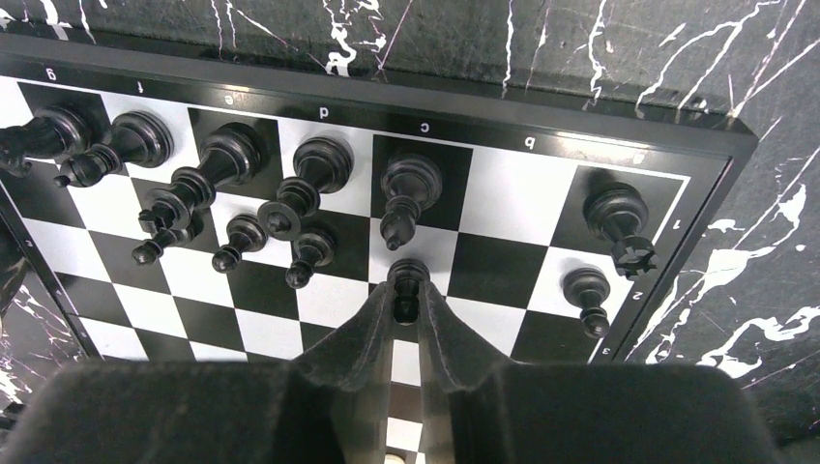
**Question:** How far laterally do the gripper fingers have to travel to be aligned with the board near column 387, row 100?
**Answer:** Left 5mm.

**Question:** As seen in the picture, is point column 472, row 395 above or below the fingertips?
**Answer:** Below.

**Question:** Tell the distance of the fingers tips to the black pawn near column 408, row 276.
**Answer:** 6mm.

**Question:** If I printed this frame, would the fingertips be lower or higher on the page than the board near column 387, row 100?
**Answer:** Lower.

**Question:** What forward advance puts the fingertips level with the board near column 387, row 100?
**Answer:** 30mm.

